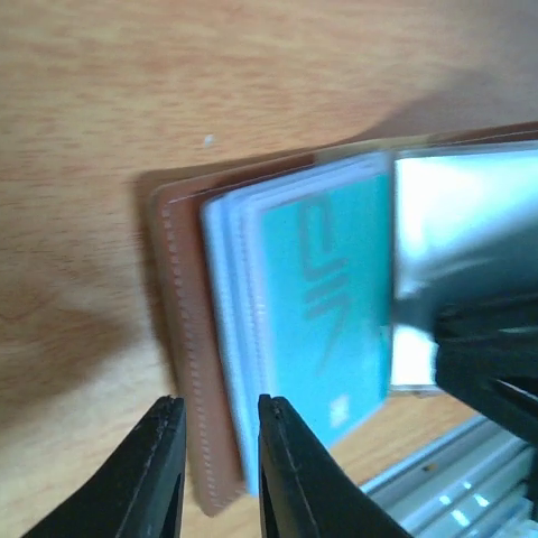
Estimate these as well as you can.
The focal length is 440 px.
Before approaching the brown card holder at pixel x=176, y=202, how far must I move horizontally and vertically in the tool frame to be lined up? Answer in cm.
left: 1.2 centimetres and up: 3.8 centimetres
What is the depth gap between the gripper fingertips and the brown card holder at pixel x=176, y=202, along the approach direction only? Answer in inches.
approx. 1.4 inches
